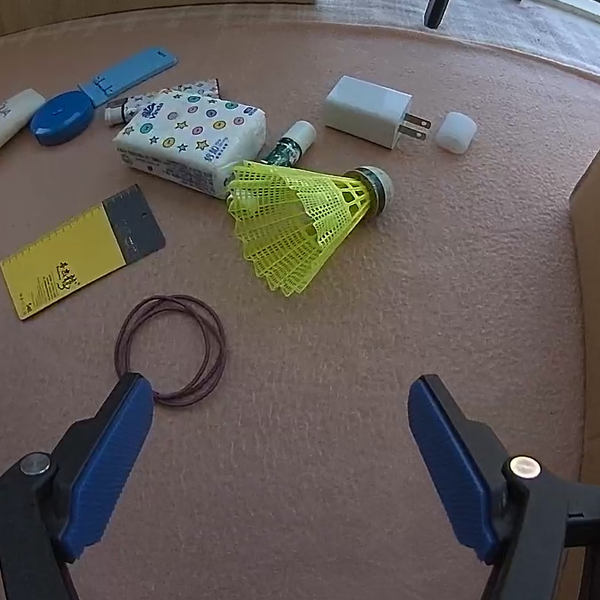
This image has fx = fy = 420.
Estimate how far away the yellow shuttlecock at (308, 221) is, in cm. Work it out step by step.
Actual size ≈ 4.9 cm
Endpoints: (306, 287), (311, 172)
Apparent size = √((311 − 306)² + (287 − 172)²) = 115 px
Depth = focal length × actual size / apparent size = 420 × 4.9 / 115 = 17.9 cm
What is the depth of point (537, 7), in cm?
38.2
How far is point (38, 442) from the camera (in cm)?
16.7
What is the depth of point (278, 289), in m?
0.201
